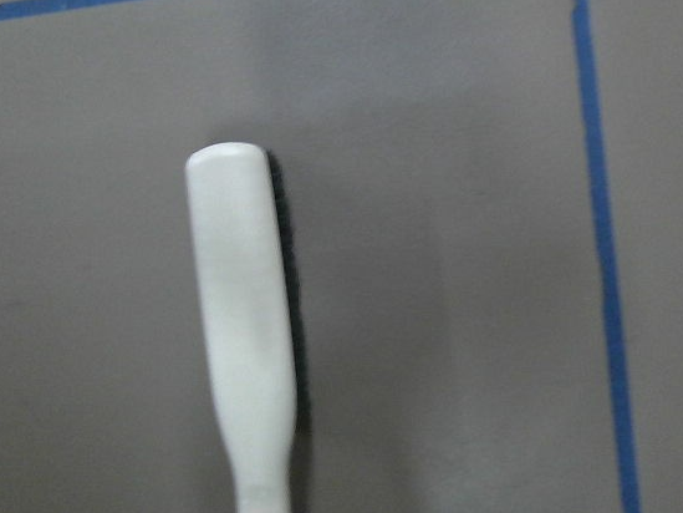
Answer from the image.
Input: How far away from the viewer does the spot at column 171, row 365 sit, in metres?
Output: 0.333
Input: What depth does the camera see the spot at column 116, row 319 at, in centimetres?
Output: 33.6
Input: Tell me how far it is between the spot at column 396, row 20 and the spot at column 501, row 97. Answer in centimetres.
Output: 7.3
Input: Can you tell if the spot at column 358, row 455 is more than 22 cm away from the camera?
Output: Yes
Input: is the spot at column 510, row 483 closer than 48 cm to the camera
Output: Yes
